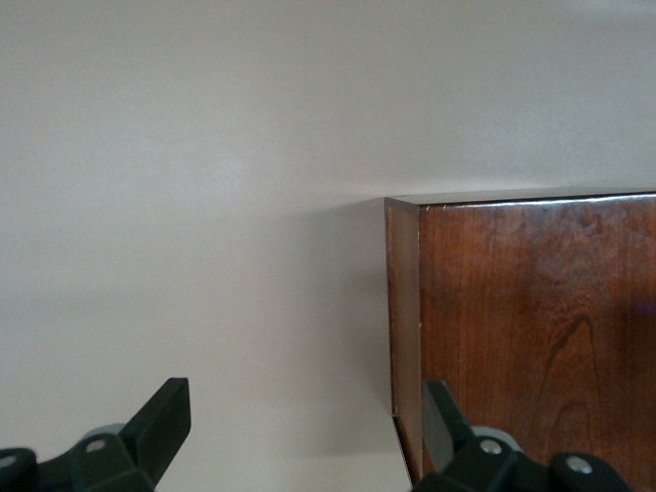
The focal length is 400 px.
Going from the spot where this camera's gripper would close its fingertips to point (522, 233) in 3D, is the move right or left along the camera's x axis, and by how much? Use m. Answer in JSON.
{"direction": "right", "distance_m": 0.186}

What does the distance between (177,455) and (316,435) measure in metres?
0.226

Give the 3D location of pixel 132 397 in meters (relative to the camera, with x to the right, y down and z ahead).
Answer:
(-0.310, 0.230, 0.616)

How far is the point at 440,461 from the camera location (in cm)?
12.5

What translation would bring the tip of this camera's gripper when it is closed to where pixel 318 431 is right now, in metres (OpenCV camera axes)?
(-0.010, 0.225, 0.465)

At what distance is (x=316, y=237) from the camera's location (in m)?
0.577

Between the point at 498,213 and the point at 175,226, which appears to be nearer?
the point at 498,213

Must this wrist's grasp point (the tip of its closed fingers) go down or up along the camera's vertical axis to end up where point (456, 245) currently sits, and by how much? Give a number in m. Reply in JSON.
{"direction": "up", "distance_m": 0.067}

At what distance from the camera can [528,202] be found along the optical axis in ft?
1.183

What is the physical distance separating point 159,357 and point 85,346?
11.3cm

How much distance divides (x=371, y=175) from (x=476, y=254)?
0.778 feet

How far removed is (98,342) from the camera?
60.2 centimetres

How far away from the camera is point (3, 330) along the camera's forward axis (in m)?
0.596

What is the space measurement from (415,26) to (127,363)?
643mm

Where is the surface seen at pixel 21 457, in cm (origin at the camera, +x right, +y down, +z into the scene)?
(-7.8, 5.2, 9.9)

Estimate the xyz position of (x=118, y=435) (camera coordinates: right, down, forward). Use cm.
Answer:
(-6.2, 5.4, 11.5)

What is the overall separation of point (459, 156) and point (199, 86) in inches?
14.71

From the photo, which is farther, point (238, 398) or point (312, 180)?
point (238, 398)

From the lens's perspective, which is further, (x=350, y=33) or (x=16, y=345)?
(x=16, y=345)

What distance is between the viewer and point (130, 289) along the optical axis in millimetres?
588

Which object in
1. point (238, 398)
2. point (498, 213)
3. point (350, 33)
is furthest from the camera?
point (238, 398)

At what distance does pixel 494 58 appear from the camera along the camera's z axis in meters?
0.537

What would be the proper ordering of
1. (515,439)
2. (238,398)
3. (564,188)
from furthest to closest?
1. (238,398)
2. (564,188)
3. (515,439)

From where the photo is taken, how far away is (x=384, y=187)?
1.855 feet

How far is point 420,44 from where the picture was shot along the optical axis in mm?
534

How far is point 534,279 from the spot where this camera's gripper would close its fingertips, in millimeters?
291

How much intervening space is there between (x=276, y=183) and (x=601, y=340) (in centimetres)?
42.6
